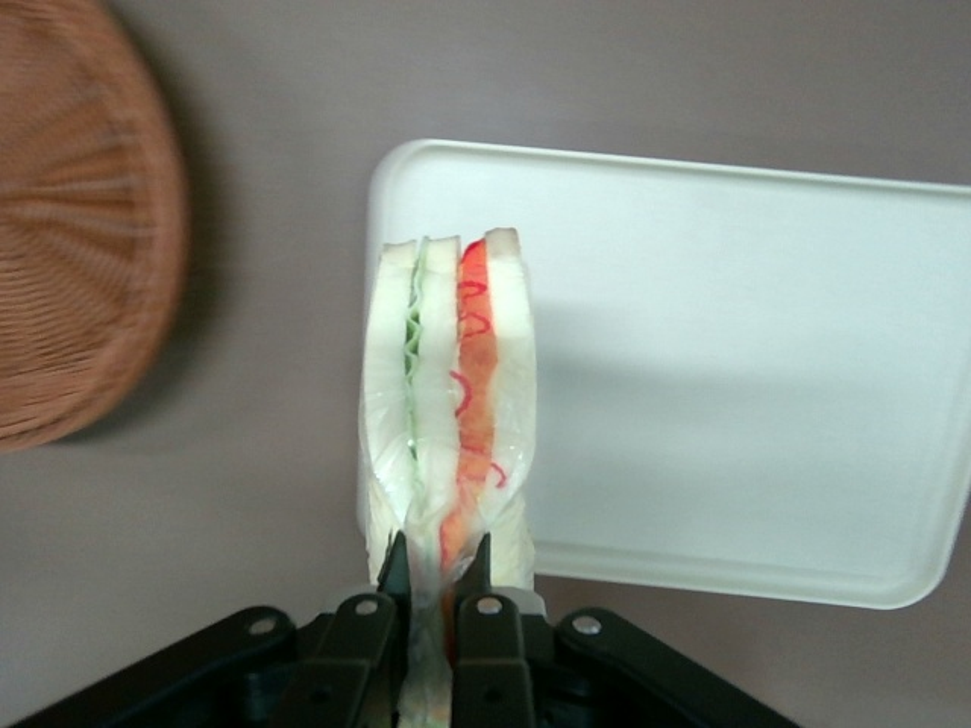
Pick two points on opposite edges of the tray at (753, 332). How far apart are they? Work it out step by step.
Actual size ≈ 26.8 cm
Edge pixels: (648, 582), (686, 164)
Size in the image = √((686 − 648)² + (582 − 164)²) = 420 px
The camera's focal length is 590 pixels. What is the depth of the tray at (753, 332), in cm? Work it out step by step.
Distance from the camera = focal length × actual size / size in the image = 590 × 26.8 / 420 = 37.6 cm
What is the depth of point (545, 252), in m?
0.35
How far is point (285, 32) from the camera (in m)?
0.33
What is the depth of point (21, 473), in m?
0.41
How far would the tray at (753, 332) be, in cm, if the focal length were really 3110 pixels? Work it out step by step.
Distance from the camera = focal length × actual size / size in the image = 3110 × 26.8 / 420 = 198.4 cm
